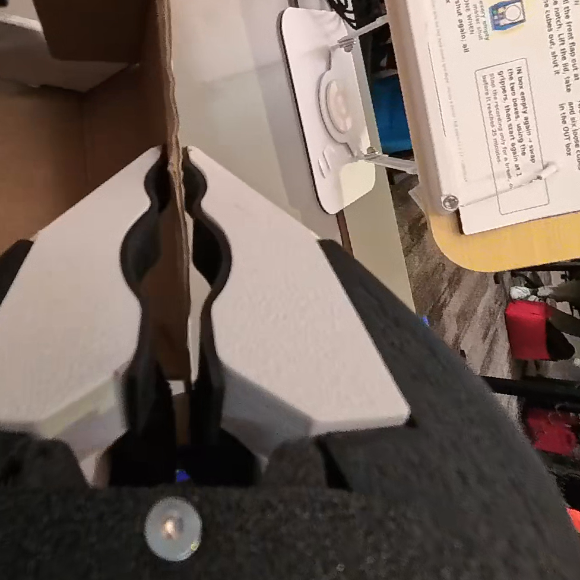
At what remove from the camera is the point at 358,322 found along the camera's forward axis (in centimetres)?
8.5

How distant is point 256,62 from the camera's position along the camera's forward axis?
425 millimetres

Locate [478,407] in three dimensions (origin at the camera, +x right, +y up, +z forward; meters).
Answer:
(0.024, -0.014, 0.077)

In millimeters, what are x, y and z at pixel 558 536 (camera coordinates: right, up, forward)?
(27, -25, 66)

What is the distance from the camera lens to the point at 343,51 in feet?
1.86

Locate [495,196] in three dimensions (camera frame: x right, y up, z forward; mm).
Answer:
(169, 89, 455)

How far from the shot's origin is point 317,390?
0.242 feet

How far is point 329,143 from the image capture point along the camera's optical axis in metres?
0.54

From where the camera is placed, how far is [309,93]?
1.653ft

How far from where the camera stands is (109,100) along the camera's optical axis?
23.1cm

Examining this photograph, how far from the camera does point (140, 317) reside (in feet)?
0.26

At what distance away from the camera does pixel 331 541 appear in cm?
5.7
